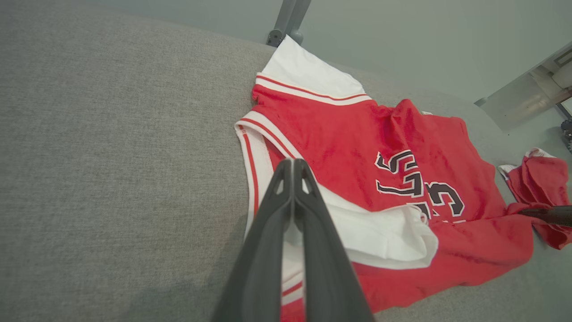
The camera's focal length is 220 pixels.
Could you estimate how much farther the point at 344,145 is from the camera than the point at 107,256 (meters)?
0.108
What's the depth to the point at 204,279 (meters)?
0.140
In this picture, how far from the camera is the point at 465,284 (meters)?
0.209
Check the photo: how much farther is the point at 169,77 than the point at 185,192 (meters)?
0.047
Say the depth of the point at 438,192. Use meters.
0.258
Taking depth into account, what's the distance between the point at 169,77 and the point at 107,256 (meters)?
0.159
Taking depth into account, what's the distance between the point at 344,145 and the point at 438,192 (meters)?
0.135
